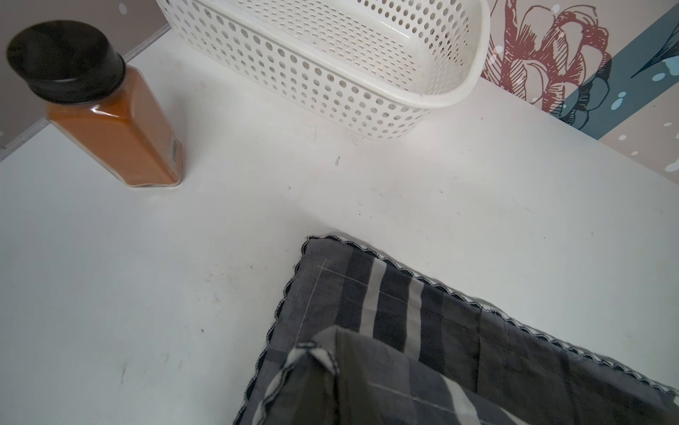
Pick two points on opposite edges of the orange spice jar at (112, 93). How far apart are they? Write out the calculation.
True size ≈ 5.4 cm
Opposite edges: (69, 136), (137, 70)
Apparent size = √((137 − 69)² + (136 − 70)²) = 95 px
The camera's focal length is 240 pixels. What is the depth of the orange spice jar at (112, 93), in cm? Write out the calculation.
Depth = focal length × true size ÷ apparent size = 240 × 5.4 ÷ 95 = 13.6 cm
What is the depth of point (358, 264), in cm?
21.6
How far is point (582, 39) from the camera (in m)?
0.301
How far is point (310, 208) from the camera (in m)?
0.230
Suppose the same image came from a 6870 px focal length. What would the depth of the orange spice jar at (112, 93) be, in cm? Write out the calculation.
Depth = focal length × true size ÷ apparent size = 6870 × 5.4 ÷ 95 = 390.5 cm
